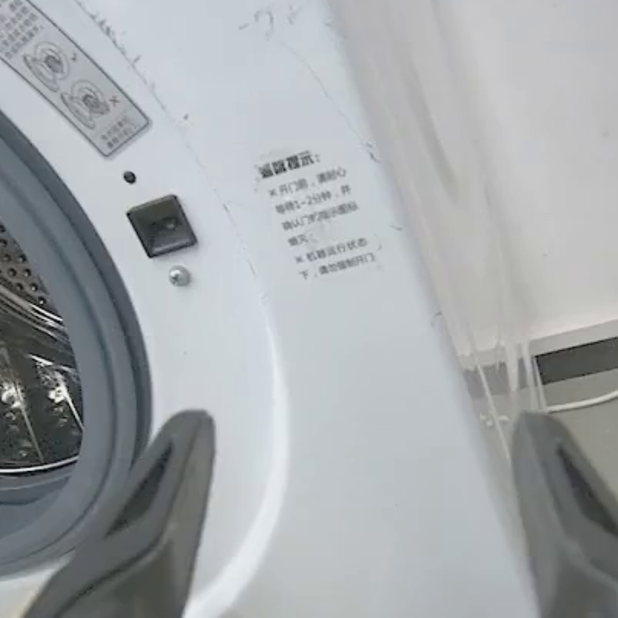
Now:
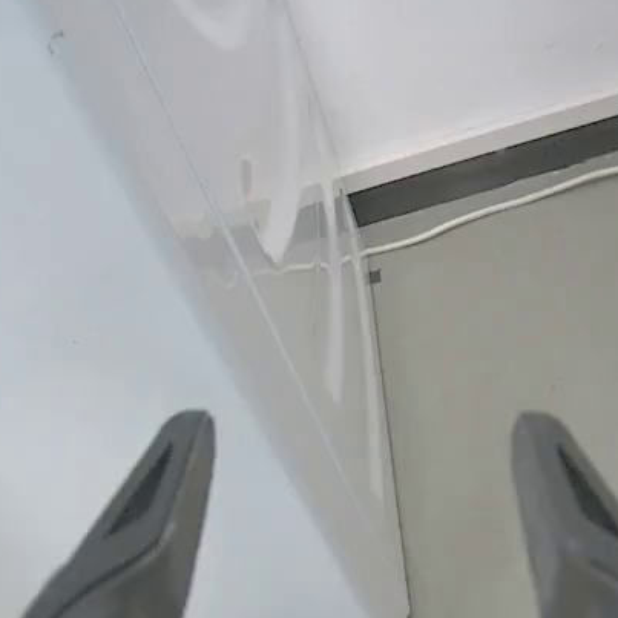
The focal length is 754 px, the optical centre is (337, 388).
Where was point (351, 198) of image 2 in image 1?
[537, 359]
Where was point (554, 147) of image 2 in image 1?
out of view
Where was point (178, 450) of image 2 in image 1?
on the gripper
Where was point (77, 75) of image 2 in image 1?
[445, 337]
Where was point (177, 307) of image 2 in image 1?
[477, 486]
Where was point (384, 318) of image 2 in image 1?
hidden
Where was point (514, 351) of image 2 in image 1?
out of view
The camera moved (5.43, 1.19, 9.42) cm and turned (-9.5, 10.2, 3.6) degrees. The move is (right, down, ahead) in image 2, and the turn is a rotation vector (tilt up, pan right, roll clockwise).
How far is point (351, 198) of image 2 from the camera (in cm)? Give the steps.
In image 1: (537, 359)
Lens distortion: small
Corrected for the turn = (537, 359) rotated by (9.5, -10.2, -3.6) degrees = (395, 226)
Shift in x = 395 - 351 = 44 px
Pixels from centre = 395 - 337 = 58 px
Depth = (focal length × move right - pixels from centre × move ahead) / shift = (754 × 5.43 - 58 × 9.42) / 44 = (4094.22 - 546.36) / 44 = 3547.86 / 44 = 80.6 cm
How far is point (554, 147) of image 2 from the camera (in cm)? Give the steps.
In image 1: out of view, so can't triangulate
Estimated depth ≈ 77.6 cm
